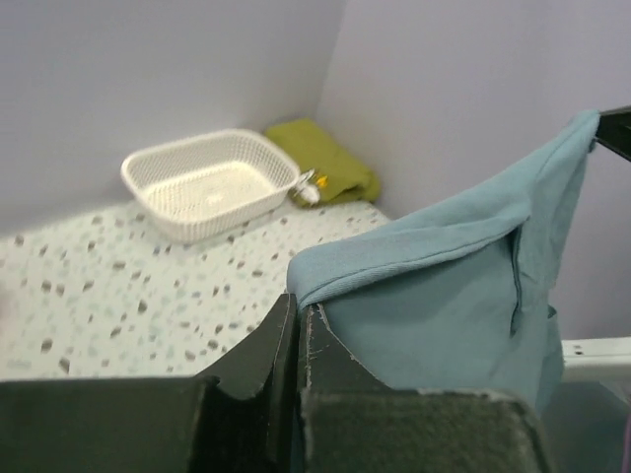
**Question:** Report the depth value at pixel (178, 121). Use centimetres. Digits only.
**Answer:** 81.7

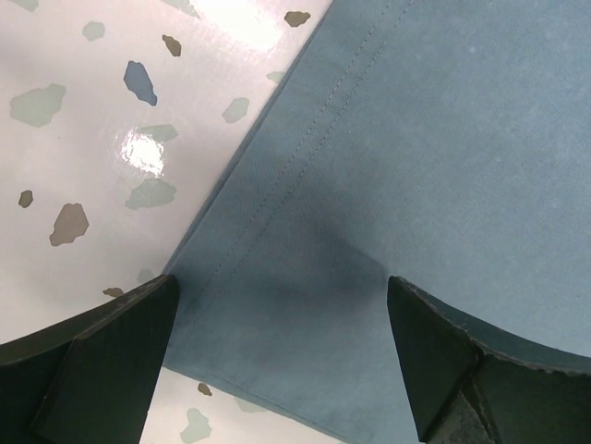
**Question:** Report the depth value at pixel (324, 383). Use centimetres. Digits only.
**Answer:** 17.2

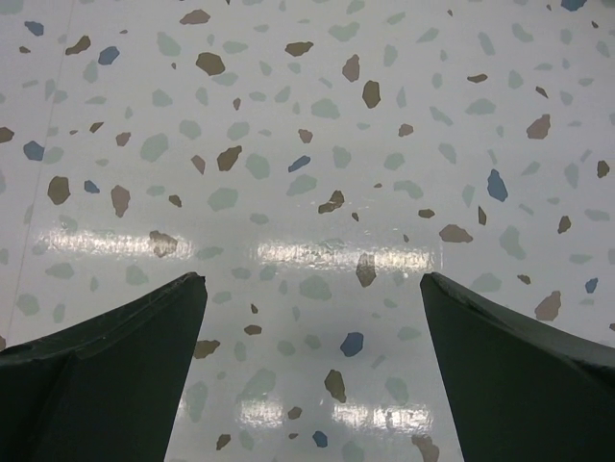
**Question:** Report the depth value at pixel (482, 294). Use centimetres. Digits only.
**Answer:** 23.3

